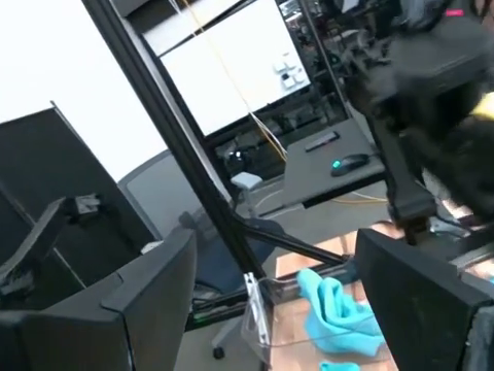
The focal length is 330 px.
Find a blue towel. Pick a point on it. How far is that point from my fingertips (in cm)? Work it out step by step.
Where the fingertips would meet: at (281, 243), depth ≈ 10.9 cm
Blue towel: at (342, 328), depth ≈ 56.1 cm
Ahead = object depth - fingertip depth = 56.1 - 10.9 = 45.2 cm
Right of the fingertips ≈ 14.6 cm
Down from the fingertips ≈ 22.1 cm
Total distance = √(ahead² + right² + down²) = √(45.2² + 14.6² + 22.1²) = 52.4 cm
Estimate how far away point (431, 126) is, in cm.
24.5
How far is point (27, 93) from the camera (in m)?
2.736
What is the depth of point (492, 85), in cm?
21.8
